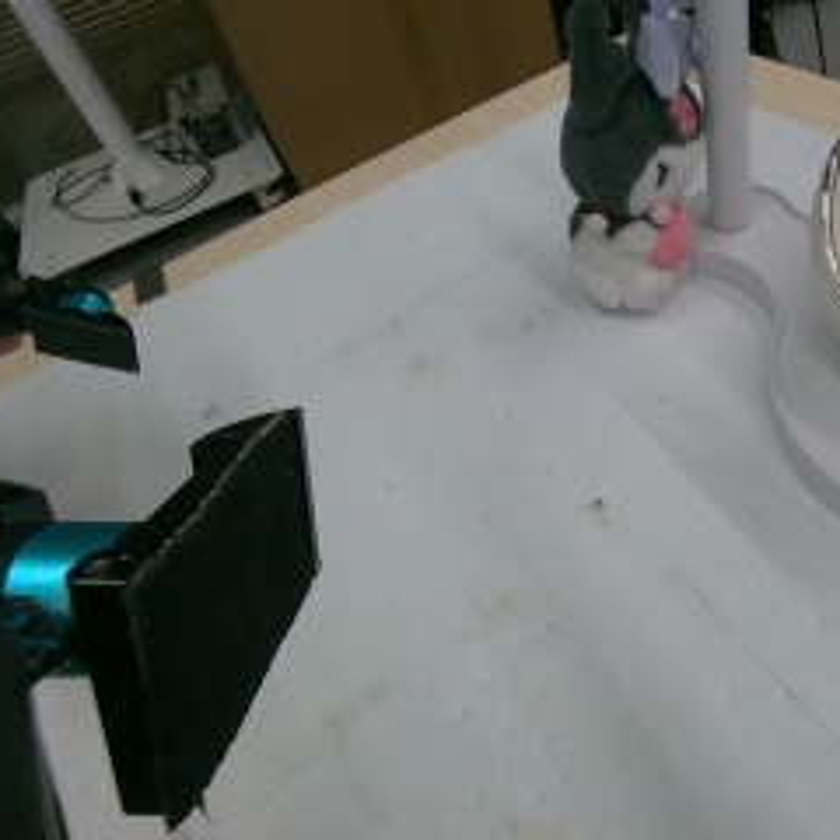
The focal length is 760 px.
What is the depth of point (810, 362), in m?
0.29
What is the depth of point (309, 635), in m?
0.28
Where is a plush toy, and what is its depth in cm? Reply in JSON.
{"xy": [631, 120], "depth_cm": 29.4}
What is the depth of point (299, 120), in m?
1.78
